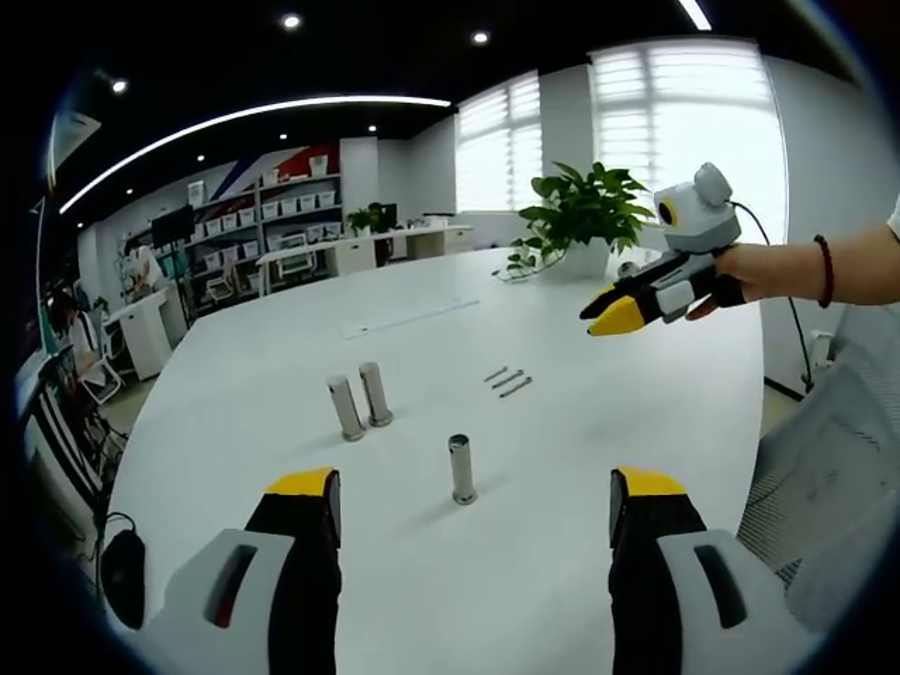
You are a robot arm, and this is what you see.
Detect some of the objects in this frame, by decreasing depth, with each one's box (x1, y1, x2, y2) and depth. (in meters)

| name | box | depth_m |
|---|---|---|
| white storage bin | [309, 155, 328, 177] | 3.891 |
| white desk | [257, 225, 472, 297] | 2.644 |
| green potted plant | [506, 162, 654, 278] | 0.743 |
| silver metal cylinder | [359, 361, 394, 428] | 0.285 |
| silver metal cylinder | [328, 375, 364, 442] | 0.263 |
| silver metal cylinder | [449, 435, 477, 505] | 0.198 |
| white desk | [110, 249, 762, 675] | 0.186 |

